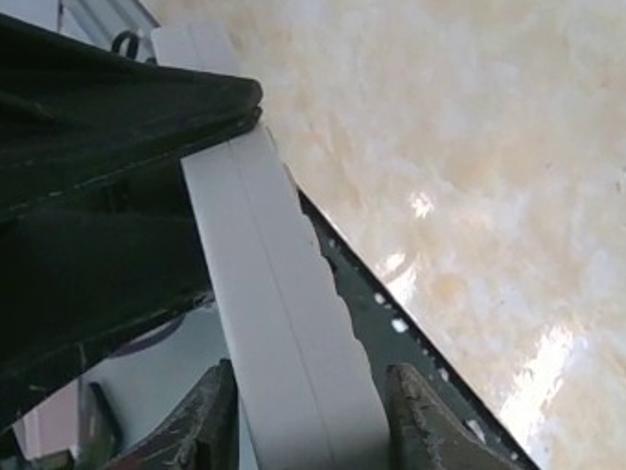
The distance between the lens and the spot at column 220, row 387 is 0.125 m.
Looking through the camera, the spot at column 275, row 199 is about 0.152 m away.
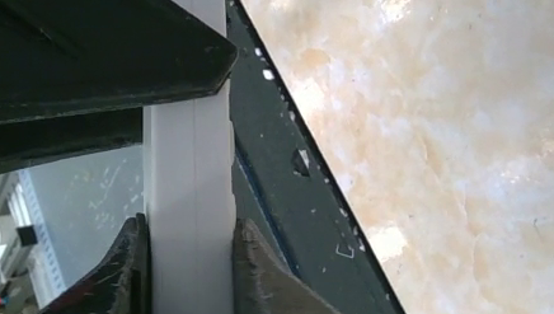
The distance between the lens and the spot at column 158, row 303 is 0.117 m.
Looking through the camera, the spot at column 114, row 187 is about 0.556 m away.
